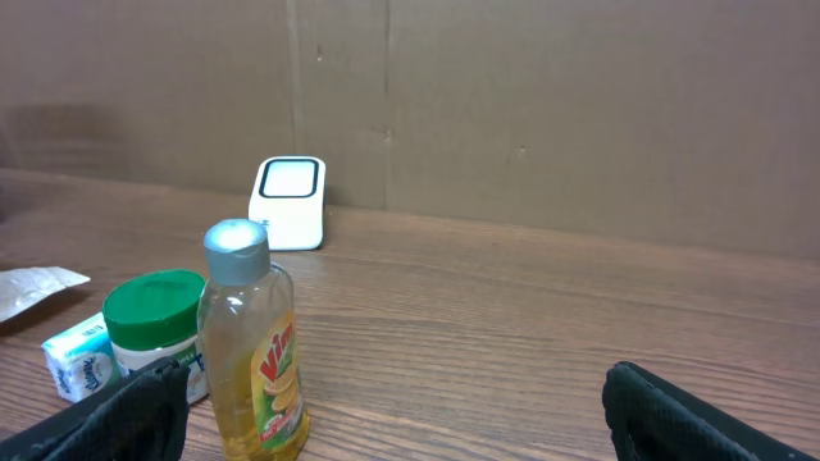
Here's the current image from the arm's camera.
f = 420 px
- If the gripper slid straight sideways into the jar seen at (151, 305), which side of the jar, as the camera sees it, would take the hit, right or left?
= right
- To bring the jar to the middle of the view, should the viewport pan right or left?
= left
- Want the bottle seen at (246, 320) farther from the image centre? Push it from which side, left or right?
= right
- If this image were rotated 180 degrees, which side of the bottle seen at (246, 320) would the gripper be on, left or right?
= left
